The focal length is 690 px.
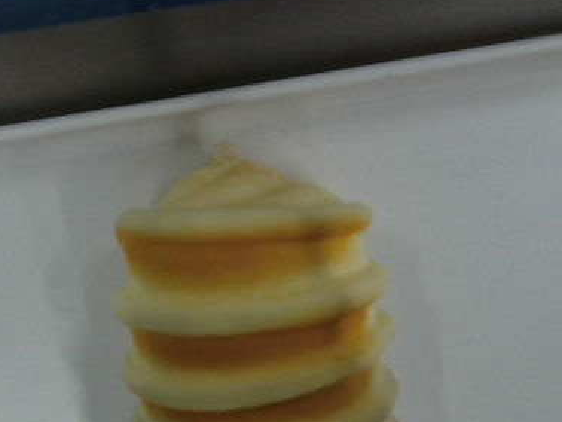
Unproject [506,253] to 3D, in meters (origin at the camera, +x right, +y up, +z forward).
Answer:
(0.061, -0.012, 0.192)

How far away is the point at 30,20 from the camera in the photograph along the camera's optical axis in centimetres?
16.2

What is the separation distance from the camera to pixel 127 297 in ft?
0.50

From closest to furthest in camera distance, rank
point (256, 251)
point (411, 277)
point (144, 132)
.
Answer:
1. point (256, 251)
2. point (144, 132)
3. point (411, 277)

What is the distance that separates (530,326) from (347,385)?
72 millimetres

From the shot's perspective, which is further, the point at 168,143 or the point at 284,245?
the point at 168,143

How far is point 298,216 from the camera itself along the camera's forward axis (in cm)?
14.4

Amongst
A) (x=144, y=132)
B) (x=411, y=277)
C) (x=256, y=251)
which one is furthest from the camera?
(x=411, y=277)

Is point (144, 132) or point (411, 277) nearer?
point (144, 132)

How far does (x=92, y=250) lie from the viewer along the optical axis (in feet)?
0.58

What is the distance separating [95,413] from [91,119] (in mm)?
83

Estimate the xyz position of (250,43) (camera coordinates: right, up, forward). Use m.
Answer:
(-0.008, 0.040, 0.170)

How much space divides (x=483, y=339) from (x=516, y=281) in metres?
0.02

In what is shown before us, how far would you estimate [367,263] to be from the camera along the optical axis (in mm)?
160

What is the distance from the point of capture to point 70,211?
17.3cm

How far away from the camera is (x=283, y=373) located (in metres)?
0.14

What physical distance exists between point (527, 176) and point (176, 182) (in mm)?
92

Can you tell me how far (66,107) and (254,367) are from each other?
7.9 cm

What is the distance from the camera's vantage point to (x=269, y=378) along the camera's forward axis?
0.14 meters

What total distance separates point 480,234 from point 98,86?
0.349 feet

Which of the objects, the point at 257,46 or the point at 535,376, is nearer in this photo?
the point at 257,46

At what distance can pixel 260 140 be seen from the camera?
0.573 feet

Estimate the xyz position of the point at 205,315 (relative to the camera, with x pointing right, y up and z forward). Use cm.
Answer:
(-1.6, -2.2, 14.2)
